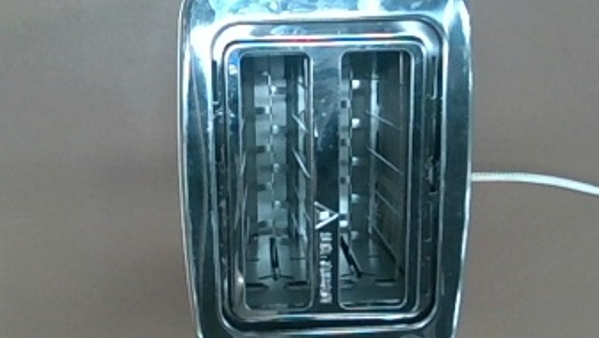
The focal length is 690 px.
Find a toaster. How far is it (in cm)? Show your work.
Position in the image: (326, 196)
Edge pixels: (180, 163), (470, 163)
Apparent size = 470 - 180 = 290 px
Actual size ≈ 15.5 cm
Depth = focal length × actual size / apparent size = 690 × 15.5 / 290 = 36.9 cm
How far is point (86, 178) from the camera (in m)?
0.551
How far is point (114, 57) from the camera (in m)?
0.532
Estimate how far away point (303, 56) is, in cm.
35.7
